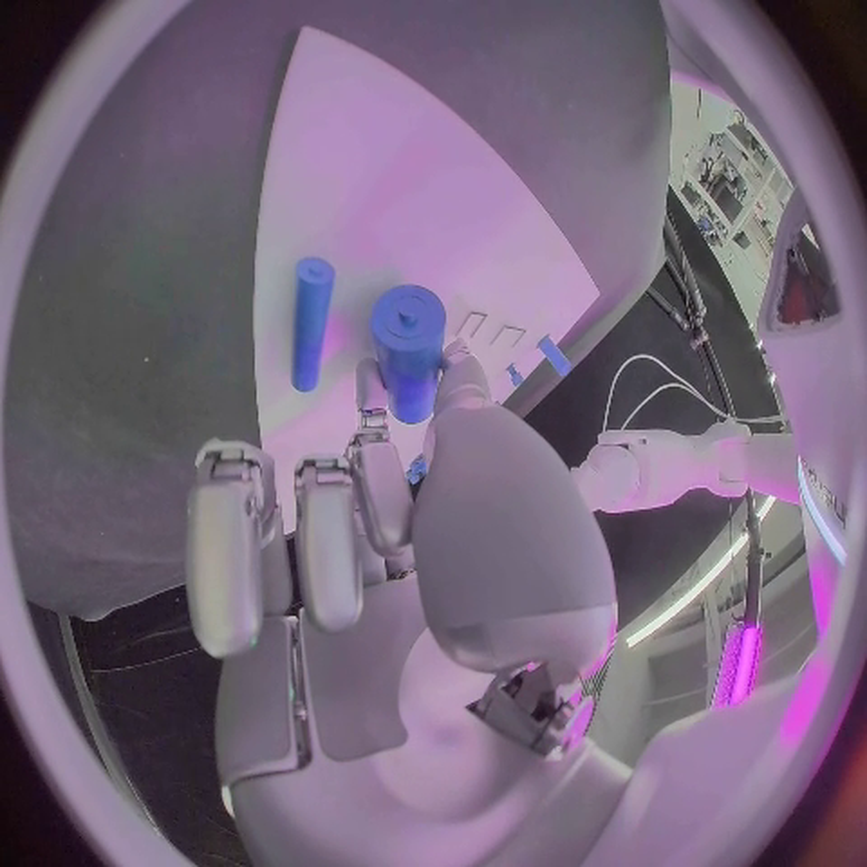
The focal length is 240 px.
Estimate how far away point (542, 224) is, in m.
0.12
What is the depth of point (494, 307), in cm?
16.4
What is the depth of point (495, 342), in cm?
17.0
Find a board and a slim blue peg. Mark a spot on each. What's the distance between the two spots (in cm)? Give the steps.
Board: at (434, 201), depth ≈ 8.2 cm
Slim blue peg: at (309, 324), depth ≈ 8.0 cm
Offset across the image ≈ 6.4 cm
Depth offset = 8.2 − 8.0 = 0.2 cm
Straight-line distance = √(offset across the image² + depth offset²) = √(6.4² + 0.2²) = 6.4 cm
